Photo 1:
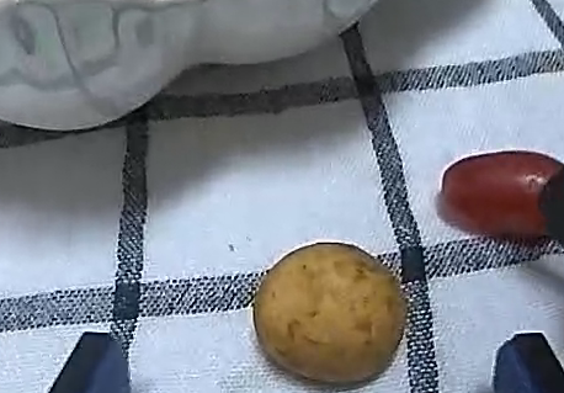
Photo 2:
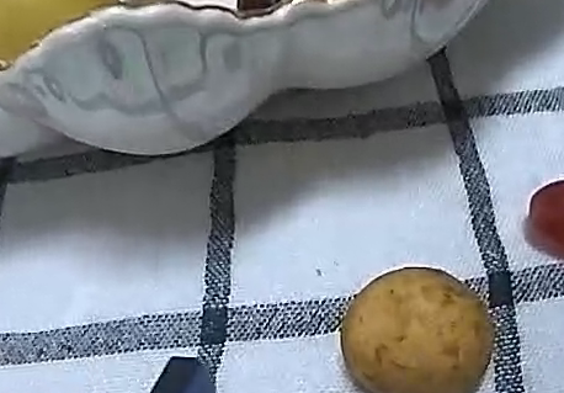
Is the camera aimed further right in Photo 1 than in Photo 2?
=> yes
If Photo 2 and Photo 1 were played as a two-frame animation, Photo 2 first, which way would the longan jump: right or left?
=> left
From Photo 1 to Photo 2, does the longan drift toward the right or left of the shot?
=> right
